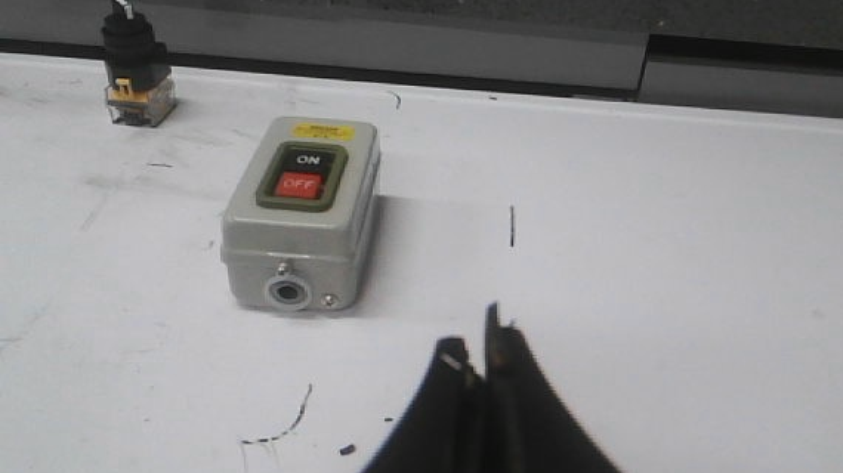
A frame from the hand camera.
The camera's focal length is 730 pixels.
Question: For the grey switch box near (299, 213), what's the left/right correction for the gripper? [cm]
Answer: 7.7 cm left

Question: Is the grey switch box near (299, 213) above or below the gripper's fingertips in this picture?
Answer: Above

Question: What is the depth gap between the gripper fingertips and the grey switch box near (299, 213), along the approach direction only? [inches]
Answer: About 7.4 in

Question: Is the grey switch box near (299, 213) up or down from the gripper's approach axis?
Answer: Down

